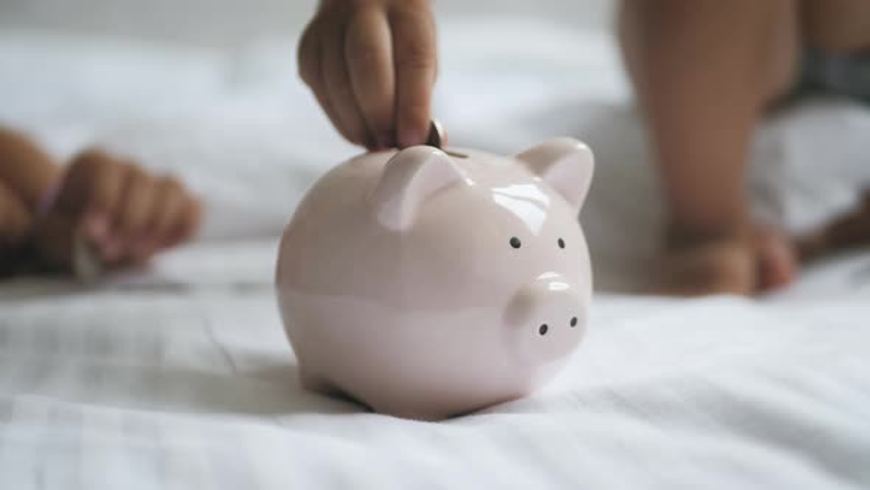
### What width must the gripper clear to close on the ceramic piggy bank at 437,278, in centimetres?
10.5 cm

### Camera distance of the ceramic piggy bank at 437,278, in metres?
0.535 m

